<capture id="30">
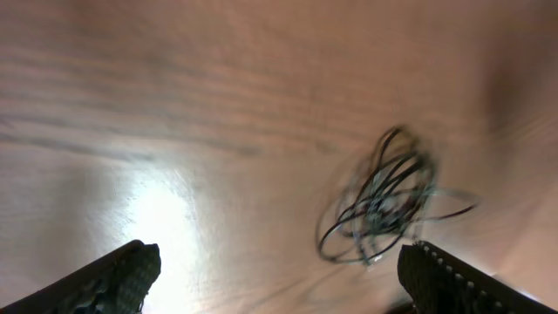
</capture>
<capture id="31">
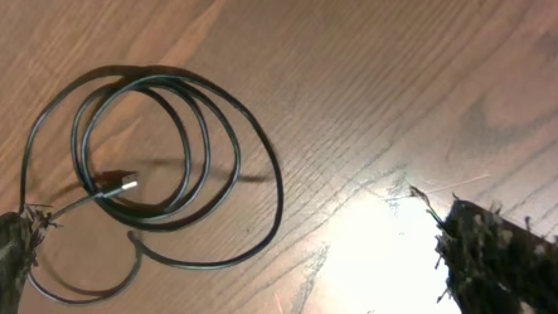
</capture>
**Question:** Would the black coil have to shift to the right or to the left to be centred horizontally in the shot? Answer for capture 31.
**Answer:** right

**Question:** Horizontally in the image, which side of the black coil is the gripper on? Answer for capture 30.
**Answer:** left

